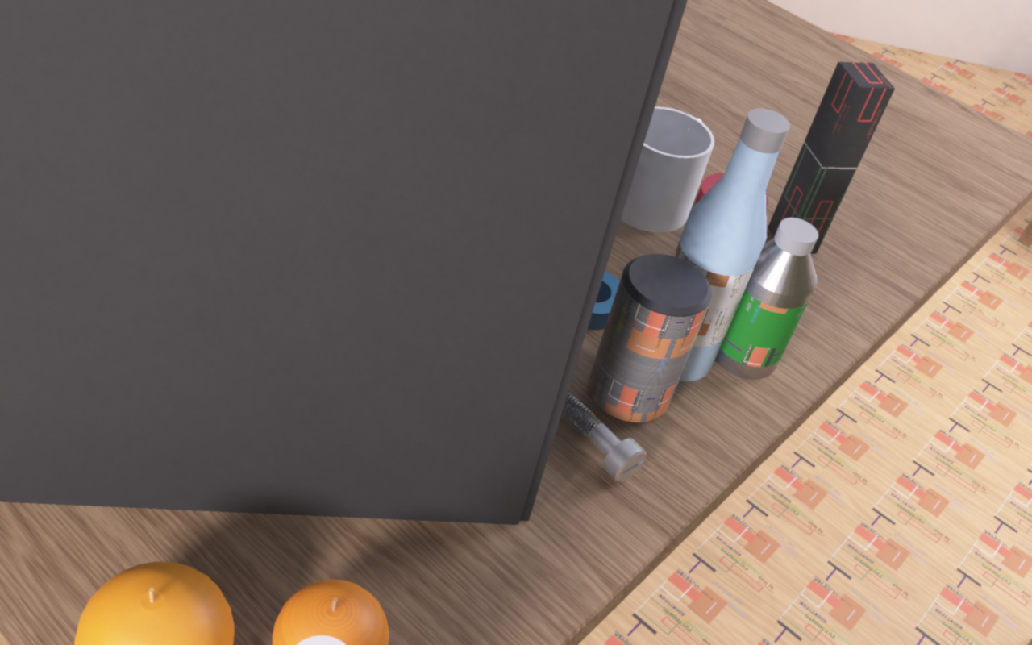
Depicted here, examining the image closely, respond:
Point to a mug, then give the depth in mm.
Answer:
(667, 174), 966 mm

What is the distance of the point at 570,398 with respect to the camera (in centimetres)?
80.5

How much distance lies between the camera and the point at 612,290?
35.77 inches

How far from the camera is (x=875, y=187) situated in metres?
1.138

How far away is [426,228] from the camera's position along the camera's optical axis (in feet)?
1.814

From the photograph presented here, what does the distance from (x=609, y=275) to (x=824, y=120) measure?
0.238m

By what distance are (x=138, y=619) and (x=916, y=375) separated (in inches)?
67.87

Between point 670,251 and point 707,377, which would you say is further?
point 670,251

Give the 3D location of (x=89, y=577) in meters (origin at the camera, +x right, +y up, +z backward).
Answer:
(-0.261, -0.156, -0.654)

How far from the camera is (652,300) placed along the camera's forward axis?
29.40 inches

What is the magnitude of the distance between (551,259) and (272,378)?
0.589ft

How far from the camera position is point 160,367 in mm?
608

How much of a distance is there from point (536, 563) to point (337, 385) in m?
0.194

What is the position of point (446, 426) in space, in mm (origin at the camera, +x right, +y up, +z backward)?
(-43, -64, -661)

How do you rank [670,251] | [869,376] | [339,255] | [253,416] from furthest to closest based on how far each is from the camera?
[869,376], [670,251], [253,416], [339,255]

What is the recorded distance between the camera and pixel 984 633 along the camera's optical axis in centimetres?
159.8

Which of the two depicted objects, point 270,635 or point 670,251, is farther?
point 670,251

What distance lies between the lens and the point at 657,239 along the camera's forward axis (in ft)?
3.296
